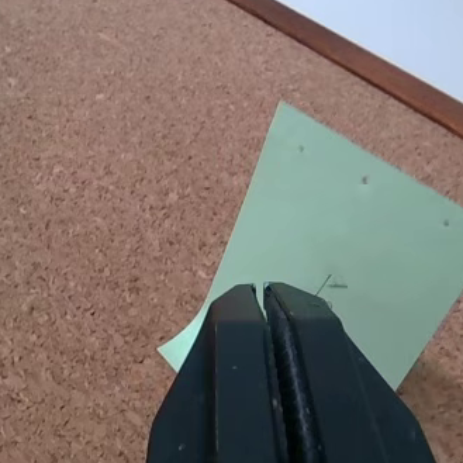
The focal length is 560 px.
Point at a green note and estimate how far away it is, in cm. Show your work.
Location: (353, 224)
Edge pixels: (231, 237), (423, 350)
Apparent size = sqrt((423 - 231)^2 + (350 - 237)^2) = 223 px
True size: about 4.5 cm
Depth = focal length * true size / apparent size = 560 * 4.5 / 223 = 11.3 cm
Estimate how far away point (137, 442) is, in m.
0.12
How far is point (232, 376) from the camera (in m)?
0.07
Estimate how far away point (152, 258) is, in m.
0.16
